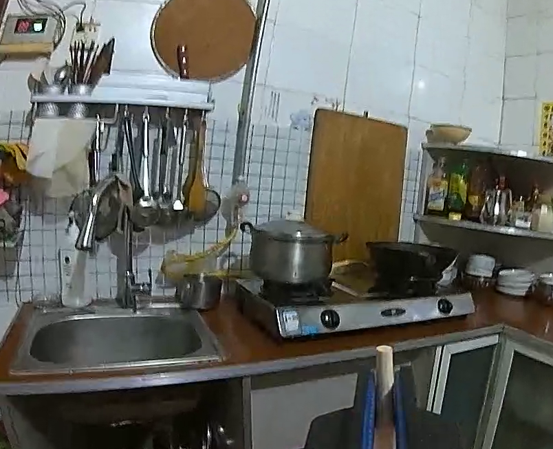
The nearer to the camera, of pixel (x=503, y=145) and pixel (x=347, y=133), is pixel (x=347, y=133).
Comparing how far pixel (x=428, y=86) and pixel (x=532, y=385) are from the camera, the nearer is pixel (x=532, y=385).
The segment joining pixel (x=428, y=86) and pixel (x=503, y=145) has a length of 0.55 m.
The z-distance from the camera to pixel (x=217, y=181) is 1.43 m.
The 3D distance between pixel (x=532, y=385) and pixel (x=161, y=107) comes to 1.49 m.
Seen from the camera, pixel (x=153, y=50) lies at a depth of 1.29 m.
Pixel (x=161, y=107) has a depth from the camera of 1.26 m.
